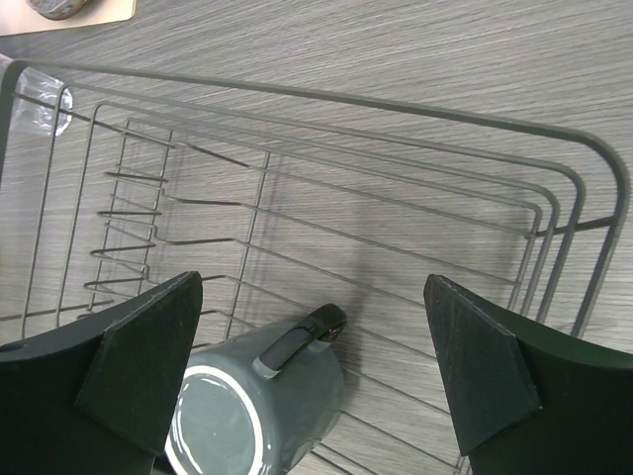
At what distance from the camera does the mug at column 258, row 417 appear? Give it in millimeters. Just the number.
192
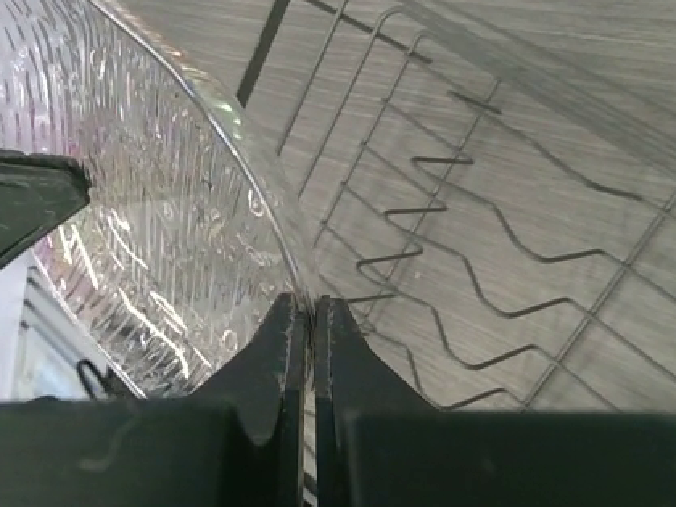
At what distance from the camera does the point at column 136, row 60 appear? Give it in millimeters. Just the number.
160
